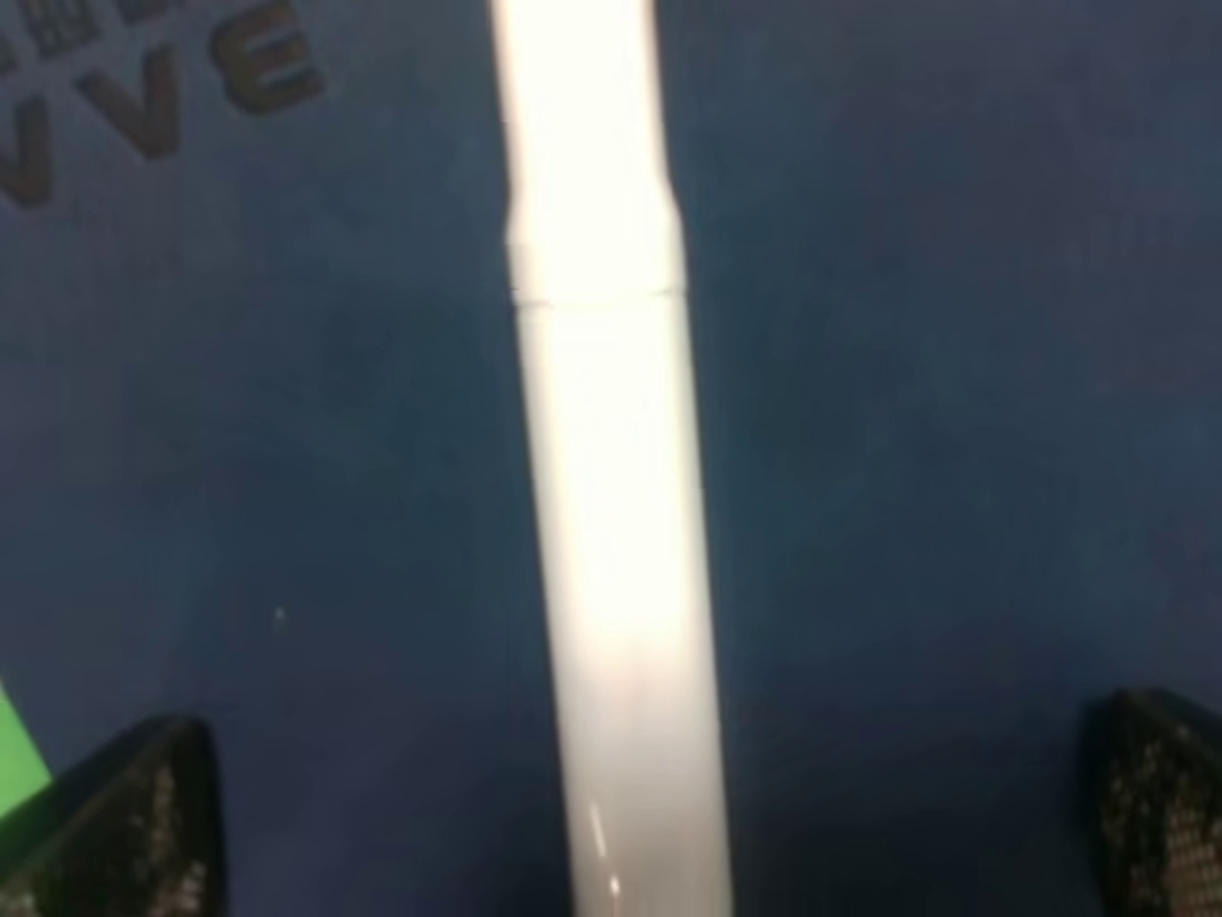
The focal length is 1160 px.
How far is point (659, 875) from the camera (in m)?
0.121
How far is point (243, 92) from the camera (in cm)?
11.2
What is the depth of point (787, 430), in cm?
12.3
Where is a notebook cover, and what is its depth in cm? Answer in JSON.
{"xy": [936, 383], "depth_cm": 12.4}
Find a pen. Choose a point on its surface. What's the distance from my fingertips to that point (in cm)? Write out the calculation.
Where the fingertips would meet: pixel (638, 749), depth ≈ 12.0 cm
Pen: pixel (602, 478), depth ≈ 11.4 cm
Ahead = object depth − fingertip depth = 11.4 − 12.0 = -0.6 cm
Right of the fingertips ≈ -0.4 cm
Down from the fingertips ≈ -2.8 cm
Total distance = √(ahead² + right² + down²) = √((-0.6)² + (-0.4)² + (-2.8)²) = 2.9 cm
